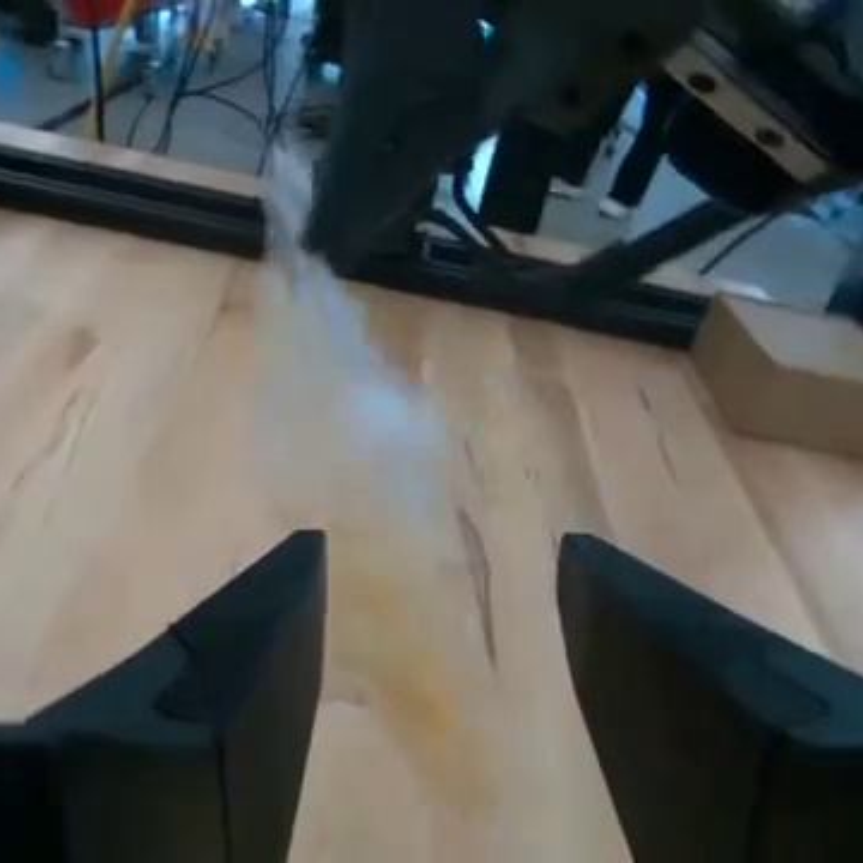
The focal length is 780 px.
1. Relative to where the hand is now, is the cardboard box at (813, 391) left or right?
Right.
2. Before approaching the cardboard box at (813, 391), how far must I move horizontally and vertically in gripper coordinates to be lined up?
9.8 in right; 2.9 in down.
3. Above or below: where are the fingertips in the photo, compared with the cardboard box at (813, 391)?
Below.
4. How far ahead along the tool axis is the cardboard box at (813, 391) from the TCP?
13.6 in.
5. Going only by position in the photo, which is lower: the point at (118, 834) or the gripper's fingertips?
The point at (118, 834).
